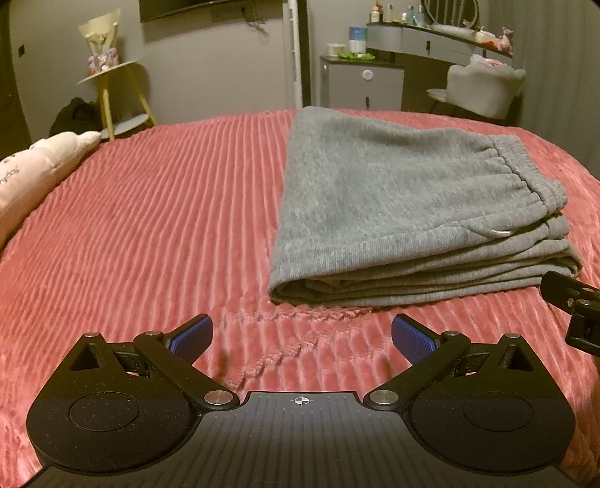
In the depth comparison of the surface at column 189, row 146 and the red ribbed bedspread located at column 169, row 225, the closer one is the red ribbed bedspread located at column 169, row 225.
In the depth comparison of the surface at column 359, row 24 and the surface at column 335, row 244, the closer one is the surface at column 335, row 244.
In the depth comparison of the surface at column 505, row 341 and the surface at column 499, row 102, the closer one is the surface at column 505, row 341.
